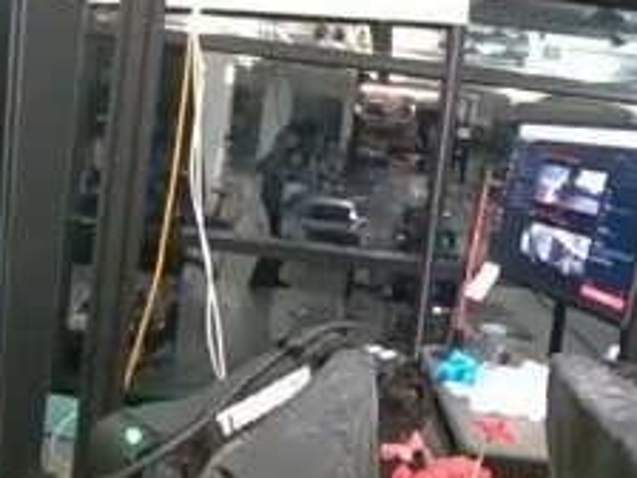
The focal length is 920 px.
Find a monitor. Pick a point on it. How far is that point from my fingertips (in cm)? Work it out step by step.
Where the fingertips would meet: pixel (478, 385), depth: about 10.9 cm
Monitor: pixel (581, 189), depth: about 157.0 cm
Forward = object depth - fingertip depth = 157.0 - 10.9 = 146.1 cm
Right of the fingertips: about 31.8 cm
Down from the fingertips: about -8.6 cm
Distance = sqrt(forward^2 + right^2 + down^2) = sqrt(146.1^2 + 31.8^2 + (-8.6)^2) = 149.8 cm
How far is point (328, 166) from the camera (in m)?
3.678
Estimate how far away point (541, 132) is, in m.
1.742
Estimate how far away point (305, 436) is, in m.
0.081
